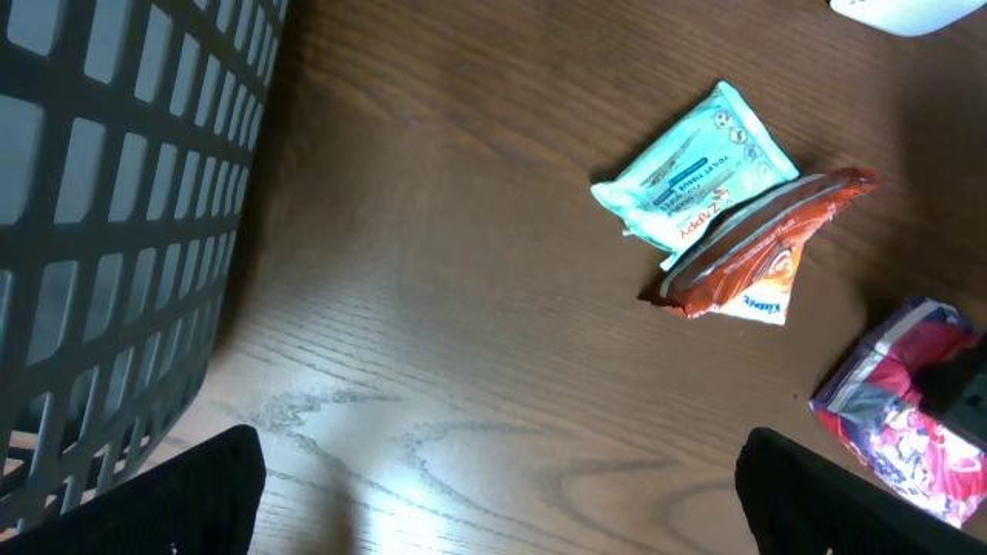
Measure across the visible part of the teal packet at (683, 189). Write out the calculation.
Physical size ≈ 12.4 cm
Endpoints: (631, 234), (762, 125)
Apparent size = sqrt((762 - 631)^2 + (234 - 125)^2) = 170 px
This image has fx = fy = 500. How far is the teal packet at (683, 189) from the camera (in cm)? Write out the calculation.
Depth = focal length * physical size / apparent size = 500 * 12.4 / 170 = 36.5 cm
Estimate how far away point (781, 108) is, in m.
0.37
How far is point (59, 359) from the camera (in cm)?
14.0
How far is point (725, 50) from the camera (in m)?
0.36
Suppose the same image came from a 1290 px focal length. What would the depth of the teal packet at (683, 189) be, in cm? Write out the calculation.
Depth = focal length * physical size / apparent size = 1290 * 12.4 / 170 = 94.1 cm
